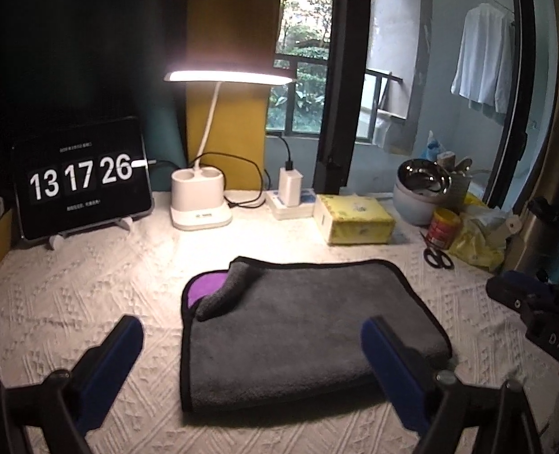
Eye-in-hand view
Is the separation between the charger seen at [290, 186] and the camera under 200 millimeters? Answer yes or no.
no
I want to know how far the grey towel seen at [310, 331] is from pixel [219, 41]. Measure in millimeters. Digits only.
420
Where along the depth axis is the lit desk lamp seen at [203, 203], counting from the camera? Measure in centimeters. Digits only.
46.5
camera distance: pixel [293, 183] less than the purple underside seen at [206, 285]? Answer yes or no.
no
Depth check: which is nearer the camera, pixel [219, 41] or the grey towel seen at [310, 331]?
grey towel seen at [310, 331]
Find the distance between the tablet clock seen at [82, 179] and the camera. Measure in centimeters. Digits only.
37.2
